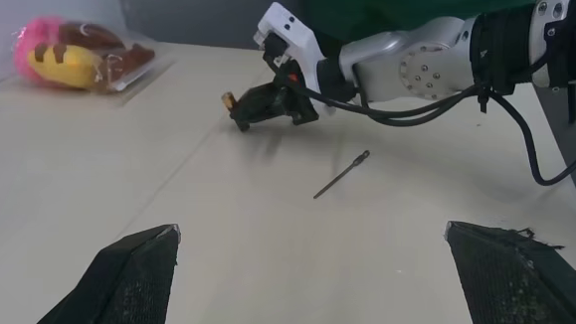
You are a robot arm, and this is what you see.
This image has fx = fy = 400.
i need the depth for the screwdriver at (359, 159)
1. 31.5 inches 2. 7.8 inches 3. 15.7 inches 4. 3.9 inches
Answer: 3.
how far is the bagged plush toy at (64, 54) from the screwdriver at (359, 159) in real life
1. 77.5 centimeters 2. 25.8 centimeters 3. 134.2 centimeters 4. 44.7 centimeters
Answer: 4.
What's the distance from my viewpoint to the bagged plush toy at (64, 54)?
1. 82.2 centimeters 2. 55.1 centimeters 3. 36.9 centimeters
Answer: 2.
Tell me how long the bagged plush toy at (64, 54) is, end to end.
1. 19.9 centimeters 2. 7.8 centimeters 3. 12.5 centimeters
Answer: 1.
